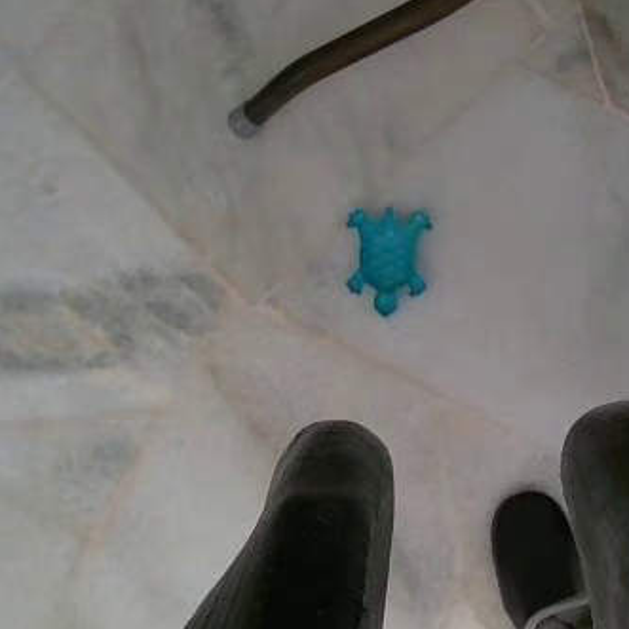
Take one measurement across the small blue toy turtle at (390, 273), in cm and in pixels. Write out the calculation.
Physical size ≈ 8.7 cm
Edges: (390, 209), (390, 314)
Apparent size = 314 − 209 = 105 px
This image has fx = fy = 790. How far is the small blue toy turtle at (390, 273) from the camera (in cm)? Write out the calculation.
Distance from the camera = focal length × physical size / apparent size = 790 × 8.7 / 105 = 65.5 cm
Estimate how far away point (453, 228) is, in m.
0.664
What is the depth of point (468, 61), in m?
0.672
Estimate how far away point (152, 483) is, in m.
0.672
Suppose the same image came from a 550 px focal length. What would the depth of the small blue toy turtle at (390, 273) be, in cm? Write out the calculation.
Distance from the camera = focal length × physical size / apparent size = 550 × 8.7 / 105 = 45.6 cm
